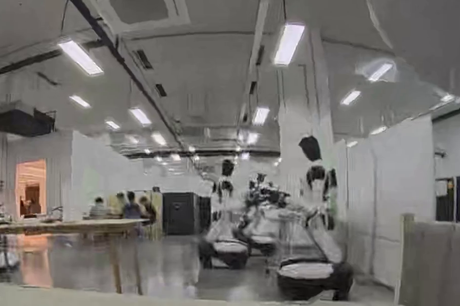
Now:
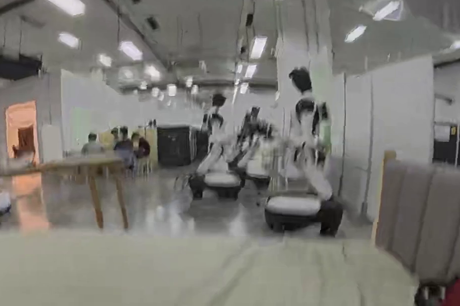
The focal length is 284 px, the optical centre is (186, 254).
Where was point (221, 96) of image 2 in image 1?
[230, 162]
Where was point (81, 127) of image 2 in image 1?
[89, 188]
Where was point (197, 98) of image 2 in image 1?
[198, 166]
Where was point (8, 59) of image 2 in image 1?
[23, 113]
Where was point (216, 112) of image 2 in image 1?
[227, 179]
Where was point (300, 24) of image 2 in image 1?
[301, 91]
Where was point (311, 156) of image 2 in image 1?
[322, 223]
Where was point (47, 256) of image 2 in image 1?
out of view
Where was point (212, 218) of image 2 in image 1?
[220, 286]
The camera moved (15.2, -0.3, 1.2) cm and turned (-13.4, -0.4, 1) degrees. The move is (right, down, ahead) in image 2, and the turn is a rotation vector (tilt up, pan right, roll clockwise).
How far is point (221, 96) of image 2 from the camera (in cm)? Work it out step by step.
In image 1: (230, 162)
Lens distortion: too large to triangulate
Depth by eye ≈ 351.4 cm
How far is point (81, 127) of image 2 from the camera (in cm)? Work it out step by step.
In image 1: (89, 188)
Lens distortion: too large to triangulate
Depth by eye ≈ 701.8 cm
